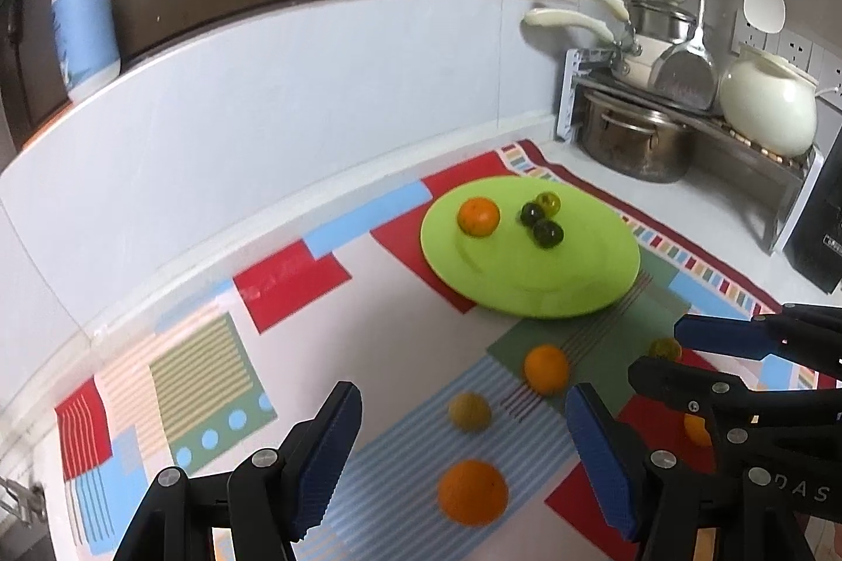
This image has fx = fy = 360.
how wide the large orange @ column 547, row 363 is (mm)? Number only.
33

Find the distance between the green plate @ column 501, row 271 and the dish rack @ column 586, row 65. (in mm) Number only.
398

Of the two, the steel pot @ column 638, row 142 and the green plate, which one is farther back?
steel pot

